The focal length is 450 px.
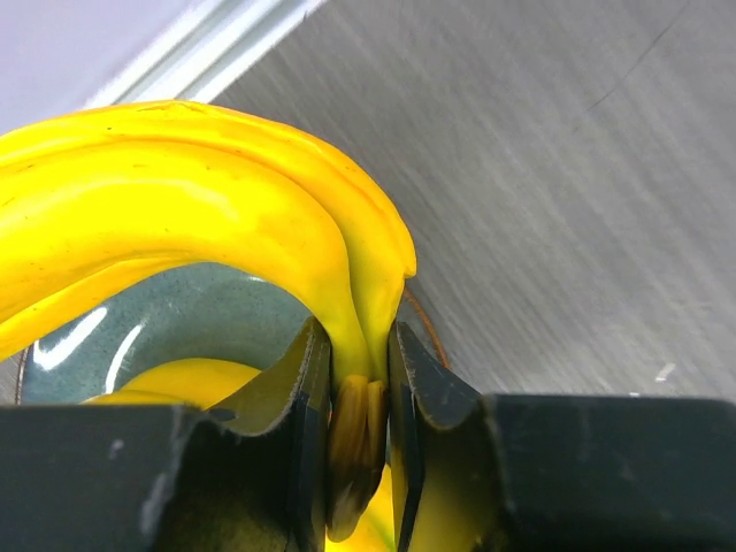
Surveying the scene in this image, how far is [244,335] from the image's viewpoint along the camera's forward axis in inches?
8.39

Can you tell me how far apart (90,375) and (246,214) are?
149mm

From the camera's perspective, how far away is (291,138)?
0.422 ft

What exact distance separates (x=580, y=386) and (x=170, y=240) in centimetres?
19.2

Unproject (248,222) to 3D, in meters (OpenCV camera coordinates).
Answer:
(-0.032, -0.015, 0.119)

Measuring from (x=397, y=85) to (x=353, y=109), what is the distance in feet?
0.077

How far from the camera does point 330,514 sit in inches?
4.54

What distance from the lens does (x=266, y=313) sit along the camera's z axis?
0.693 feet

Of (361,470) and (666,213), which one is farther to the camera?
(666,213)

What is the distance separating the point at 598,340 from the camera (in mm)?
214

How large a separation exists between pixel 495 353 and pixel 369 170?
0.107 meters

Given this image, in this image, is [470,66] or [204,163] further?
[470,66]

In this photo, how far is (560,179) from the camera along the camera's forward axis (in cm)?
21.0

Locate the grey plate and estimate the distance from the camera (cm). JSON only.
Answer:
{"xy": [185, 316], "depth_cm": 20.8}

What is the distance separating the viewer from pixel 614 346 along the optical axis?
0.213m

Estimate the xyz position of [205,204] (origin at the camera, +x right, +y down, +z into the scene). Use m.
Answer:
(-0.043, -0.019, 0.117)

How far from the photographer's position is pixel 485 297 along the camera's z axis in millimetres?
217

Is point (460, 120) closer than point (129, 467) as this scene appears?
No
